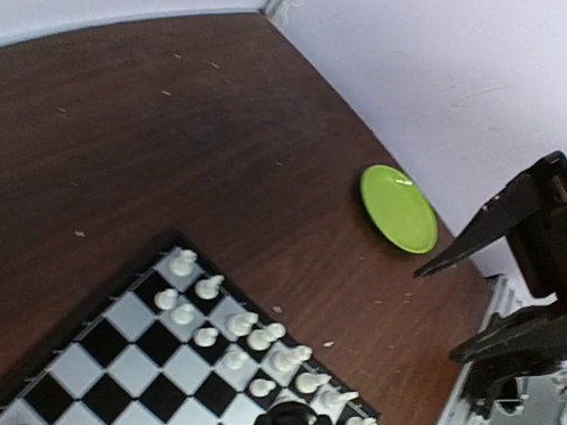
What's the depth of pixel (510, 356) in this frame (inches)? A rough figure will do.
Looks like 18 in.
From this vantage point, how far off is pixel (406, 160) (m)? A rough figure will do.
Close to 0.70 m.
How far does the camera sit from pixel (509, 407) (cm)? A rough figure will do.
Looks like 48 cm.
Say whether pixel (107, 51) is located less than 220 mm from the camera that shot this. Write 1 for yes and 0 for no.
0
